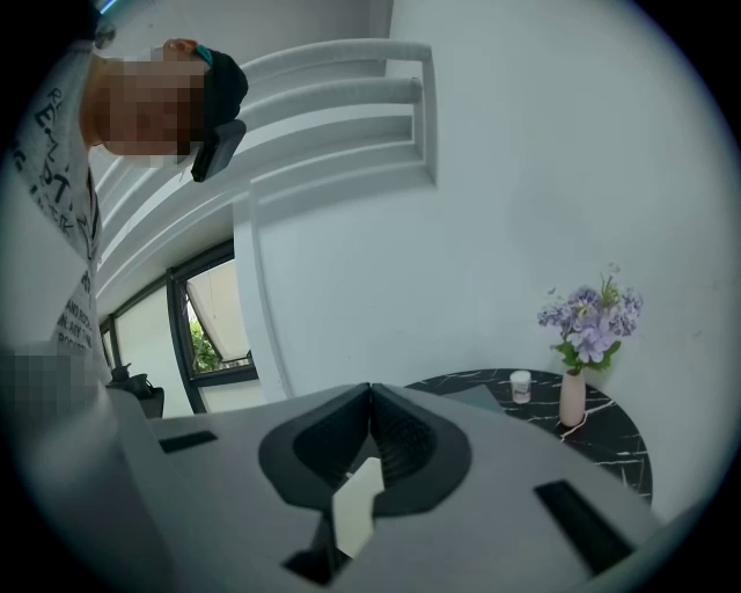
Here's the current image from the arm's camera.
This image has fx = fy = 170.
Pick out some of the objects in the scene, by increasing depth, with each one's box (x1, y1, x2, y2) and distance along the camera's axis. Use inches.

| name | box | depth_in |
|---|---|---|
| white cup | [509, 371, 531, 404] | 13.8 |
| gray flat mat | [442, 385, 502, 412] | 17.4 |

